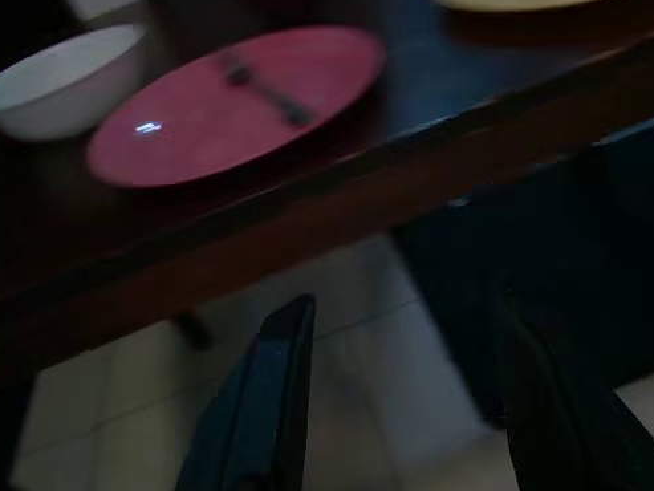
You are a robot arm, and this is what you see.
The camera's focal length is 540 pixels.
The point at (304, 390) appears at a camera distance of 9 cm.
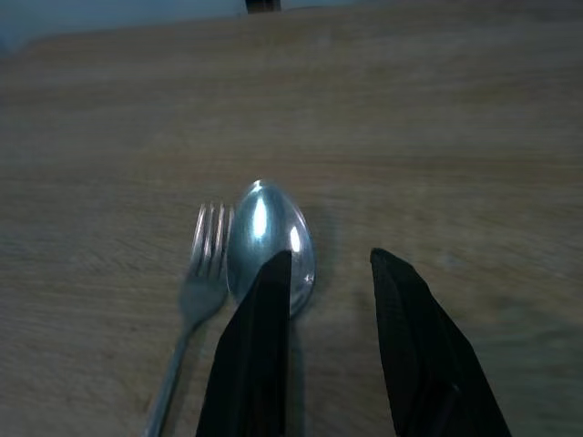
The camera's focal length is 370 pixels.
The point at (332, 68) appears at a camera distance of 25 cm.
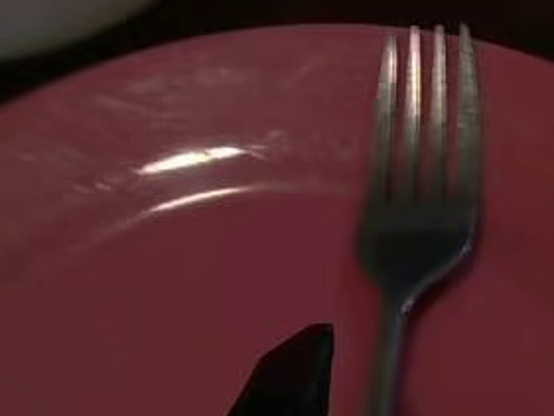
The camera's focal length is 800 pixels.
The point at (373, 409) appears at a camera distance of 13 cm.
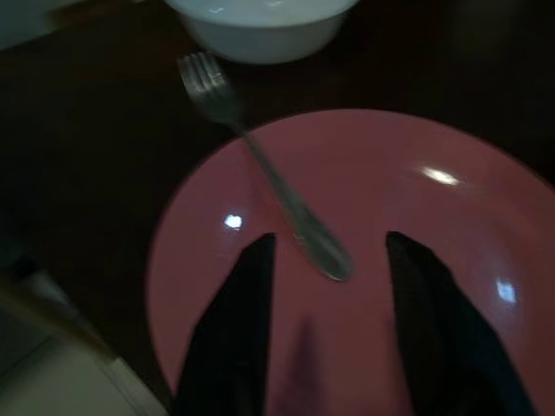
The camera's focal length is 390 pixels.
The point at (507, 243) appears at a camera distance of 19 cm.
